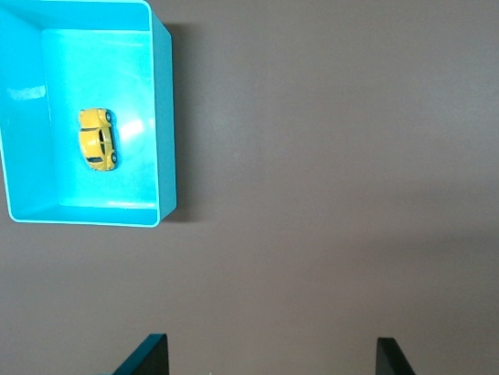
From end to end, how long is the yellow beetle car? ~4.1 inches
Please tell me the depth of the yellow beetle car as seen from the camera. ~23.1 inches
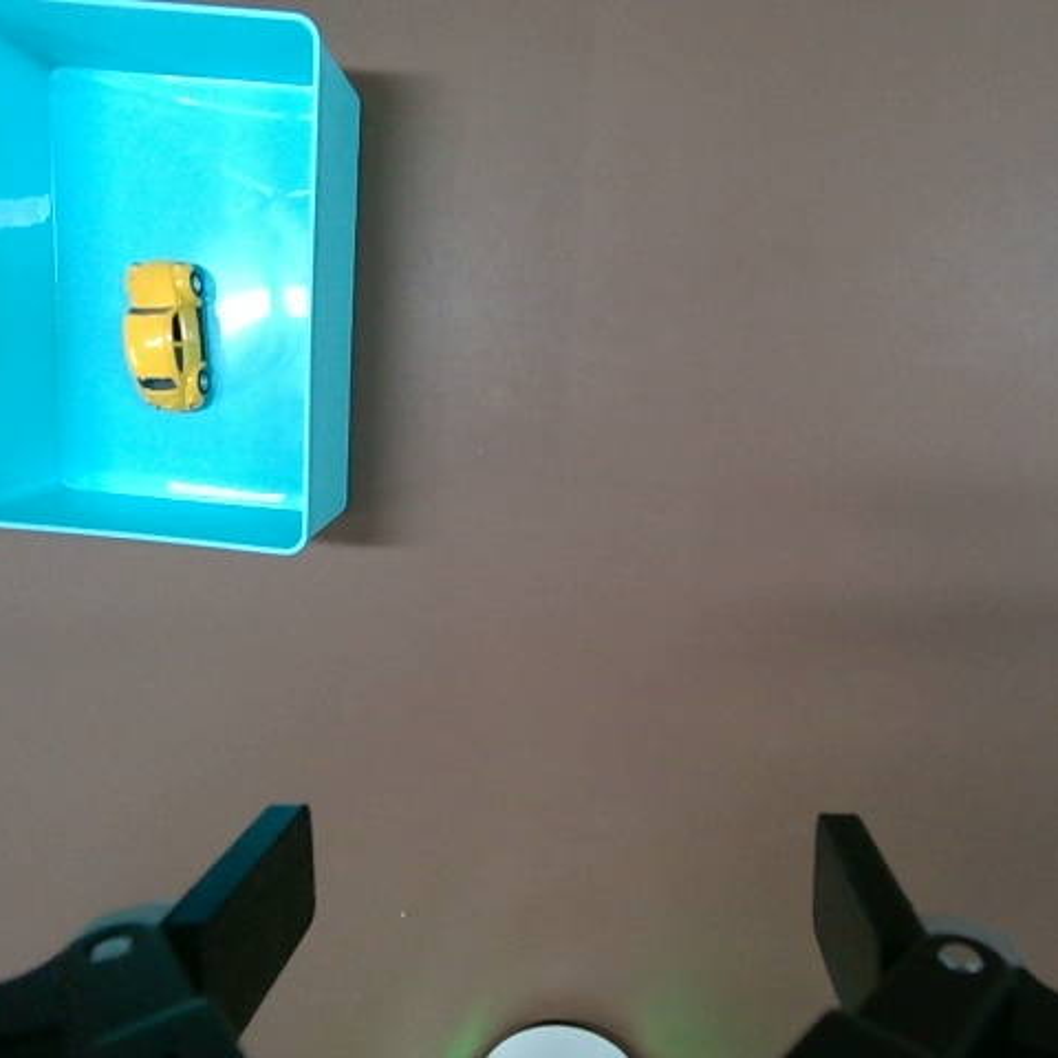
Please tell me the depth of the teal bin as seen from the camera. ~23.6 inches
